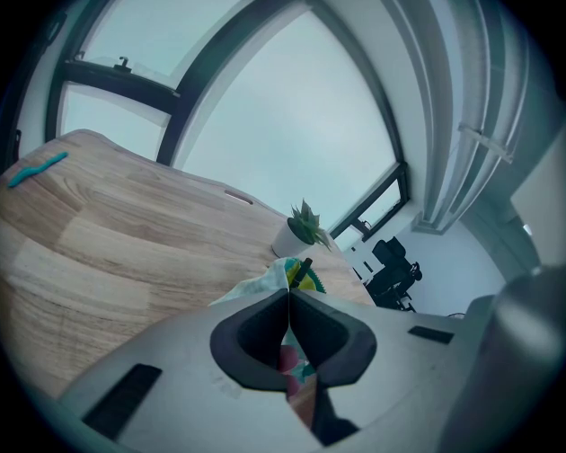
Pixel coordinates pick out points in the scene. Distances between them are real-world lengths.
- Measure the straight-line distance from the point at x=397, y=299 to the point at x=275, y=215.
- 191.5 cm.
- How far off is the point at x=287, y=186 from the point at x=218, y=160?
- 50.9 cm.
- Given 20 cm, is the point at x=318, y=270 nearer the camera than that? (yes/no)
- No.
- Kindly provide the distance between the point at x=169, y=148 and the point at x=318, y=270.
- 85.4 cm.
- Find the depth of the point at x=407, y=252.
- 214.2 cm.
